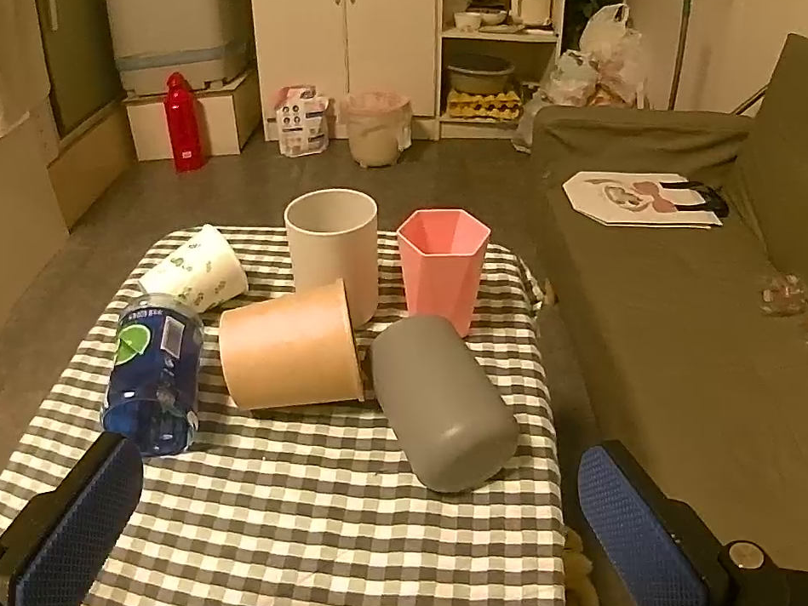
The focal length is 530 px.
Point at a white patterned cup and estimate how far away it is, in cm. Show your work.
Position in the image: (196, 274)
Edge pixels: (176, 249), (207, 312)
Apparent size = √((207 - 176)² + (312 - 249)²) = 70 px
Real size ≈ 6.1 cm
Distance from the camera = focal length × real size / apparent size = 530 × 6.1 / 70 = 46.2 cm
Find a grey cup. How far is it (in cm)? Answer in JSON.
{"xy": [441, 402], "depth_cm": 29.8}
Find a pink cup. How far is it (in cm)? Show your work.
Position in the image: (443, 265)
Edge pixels: (400, 260), (480, 277)
Apparent size = √((480 - 400)² + (277 - 260)²) = 82 px
Real size ≈ 6.0 cm
Distance from the camera = focal length × real size / apparent size = 530 × 6.0 / 82 = 38.8 cm
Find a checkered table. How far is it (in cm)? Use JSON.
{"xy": [330, 568], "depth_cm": 27.6}
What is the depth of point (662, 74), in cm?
153.9
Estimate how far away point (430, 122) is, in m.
2.005
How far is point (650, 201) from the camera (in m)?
0.988
